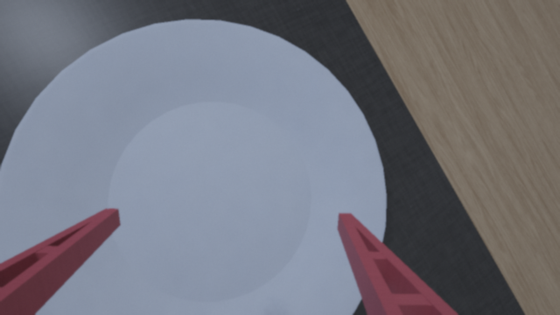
Question: Find the distance between the point at x=257, y=101 and the camera.
Answer: around 24.3 centimeters

Question: Give me the depth of the plate at x=196, y=175.
Answer: around 22.9 centimeters

Question: Is the point at x=388, y=145 less than 49 centimeters from the camera?
Answer: yep

Question: How far into the scene is the point at x=488, y=96, counting from the camera?
Answer: around 142.7 centimeters

